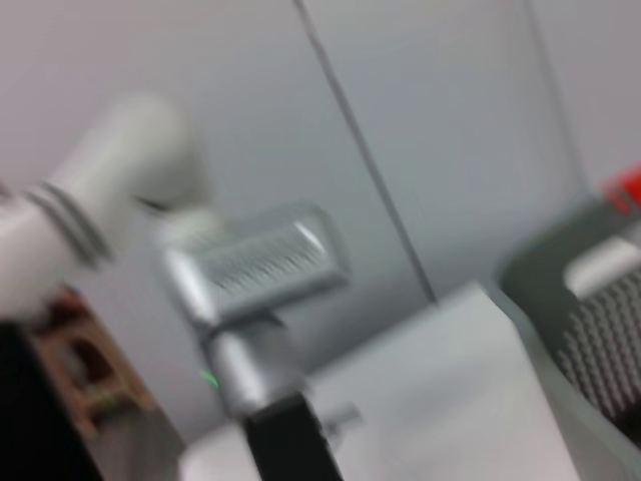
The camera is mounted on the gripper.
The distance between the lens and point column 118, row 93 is 0.659 m.
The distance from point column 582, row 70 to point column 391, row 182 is 0.255 m.
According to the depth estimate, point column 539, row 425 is 0.537 m from the camera.
